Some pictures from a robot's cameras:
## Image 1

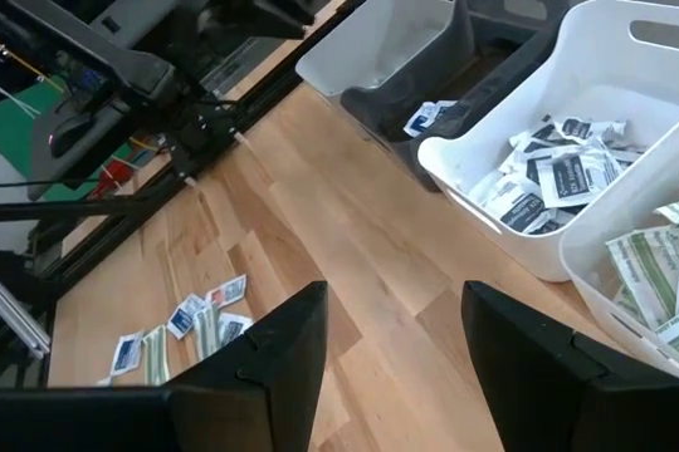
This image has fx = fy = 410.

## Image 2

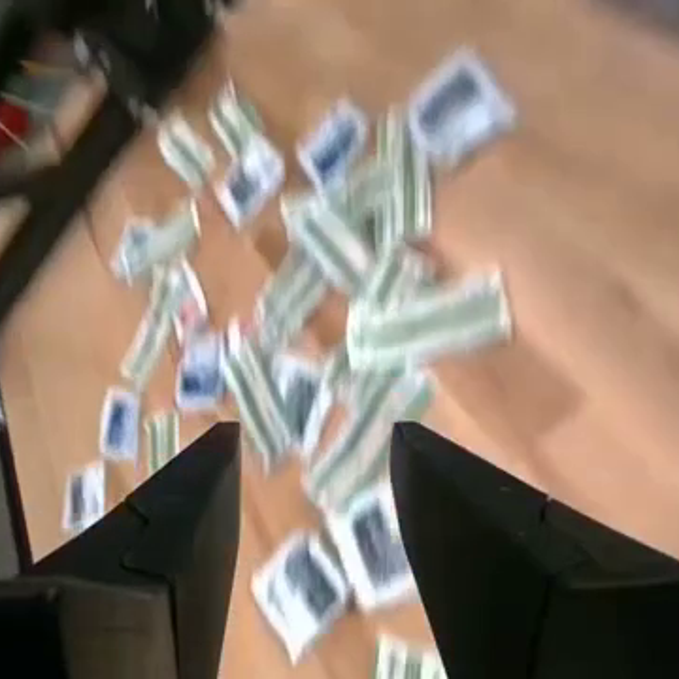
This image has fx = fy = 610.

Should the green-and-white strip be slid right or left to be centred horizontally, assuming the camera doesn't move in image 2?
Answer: left
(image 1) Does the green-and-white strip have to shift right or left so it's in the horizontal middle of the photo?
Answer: right
